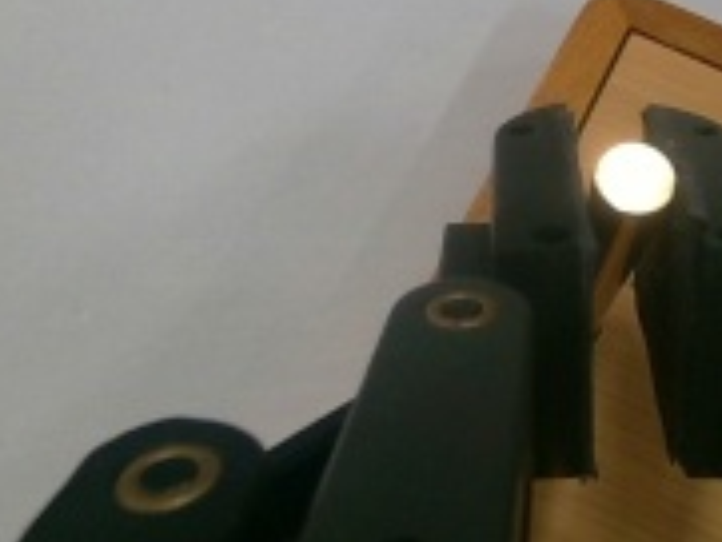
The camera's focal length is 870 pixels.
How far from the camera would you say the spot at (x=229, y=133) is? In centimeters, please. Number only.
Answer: 14.3
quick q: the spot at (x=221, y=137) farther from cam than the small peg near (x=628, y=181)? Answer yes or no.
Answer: Yes
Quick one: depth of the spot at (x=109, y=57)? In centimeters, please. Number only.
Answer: 14.6
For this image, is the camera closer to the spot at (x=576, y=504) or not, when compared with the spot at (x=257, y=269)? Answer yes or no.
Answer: Yes
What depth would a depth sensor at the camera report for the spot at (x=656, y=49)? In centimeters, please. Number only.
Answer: 12.4
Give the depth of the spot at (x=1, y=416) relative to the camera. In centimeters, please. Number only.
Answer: 12.4
